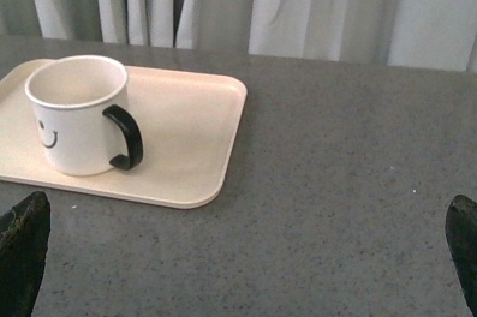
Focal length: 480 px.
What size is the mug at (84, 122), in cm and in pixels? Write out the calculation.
Physical span ≈ 12.2 cm
Endpoints: (71, 56), (95, 173)
Span in the image = sqrt((95 - 71)^2 + (173 - 56)^2) = 119 px
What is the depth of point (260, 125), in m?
0.541
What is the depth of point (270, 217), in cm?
42.0
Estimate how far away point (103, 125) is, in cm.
43.0
